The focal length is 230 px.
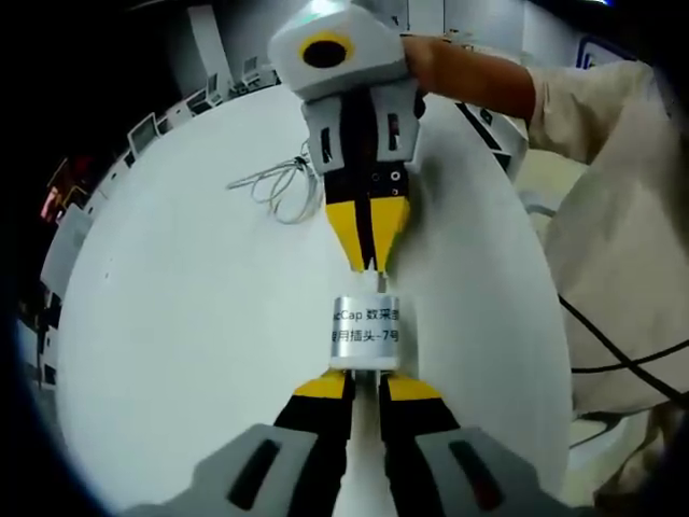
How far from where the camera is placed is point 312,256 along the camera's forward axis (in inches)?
6.94

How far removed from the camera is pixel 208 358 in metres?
0.139

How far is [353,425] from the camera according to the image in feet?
0.373

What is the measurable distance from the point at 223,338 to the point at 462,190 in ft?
0.828

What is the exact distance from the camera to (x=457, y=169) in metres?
0.217

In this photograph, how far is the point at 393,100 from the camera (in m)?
0.121

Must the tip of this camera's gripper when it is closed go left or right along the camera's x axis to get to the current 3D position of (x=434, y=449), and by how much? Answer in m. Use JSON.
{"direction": "right", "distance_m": 0.023}

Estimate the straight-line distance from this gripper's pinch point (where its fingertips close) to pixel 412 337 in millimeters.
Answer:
39

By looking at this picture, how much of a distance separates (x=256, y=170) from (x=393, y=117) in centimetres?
20.3

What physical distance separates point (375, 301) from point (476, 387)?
0.089 meters

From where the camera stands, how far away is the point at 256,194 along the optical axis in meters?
0.226

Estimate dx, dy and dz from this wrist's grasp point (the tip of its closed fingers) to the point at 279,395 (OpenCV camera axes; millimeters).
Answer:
(-51, 35, 1)

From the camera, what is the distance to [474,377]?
0.395ft

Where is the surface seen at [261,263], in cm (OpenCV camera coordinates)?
(-8.4, -0.3, 17.9)

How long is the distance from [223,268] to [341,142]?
148 millimetres

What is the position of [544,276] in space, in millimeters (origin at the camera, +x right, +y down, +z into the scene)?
(156, 8, 147)

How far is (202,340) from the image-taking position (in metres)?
0.147

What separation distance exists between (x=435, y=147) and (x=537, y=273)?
0.617 feet

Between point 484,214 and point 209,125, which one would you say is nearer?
point 484,214

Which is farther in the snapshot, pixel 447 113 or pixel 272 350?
pixel 447 113

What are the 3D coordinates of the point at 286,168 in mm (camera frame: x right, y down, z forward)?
(-88, -116, 242)

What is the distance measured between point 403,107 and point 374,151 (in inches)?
1.66

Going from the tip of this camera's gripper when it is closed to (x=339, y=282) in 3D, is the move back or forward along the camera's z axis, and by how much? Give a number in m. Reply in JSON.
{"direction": "forward", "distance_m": 0.039}

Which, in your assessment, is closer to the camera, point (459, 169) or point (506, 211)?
point (506, 211)

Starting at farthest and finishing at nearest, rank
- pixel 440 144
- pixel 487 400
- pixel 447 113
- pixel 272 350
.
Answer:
pixel 447 113, pixel 440 144, pixel 272 350, pixel 487 400

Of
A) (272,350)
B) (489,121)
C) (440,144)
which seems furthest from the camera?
(489,121)

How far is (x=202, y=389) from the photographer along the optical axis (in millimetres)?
126
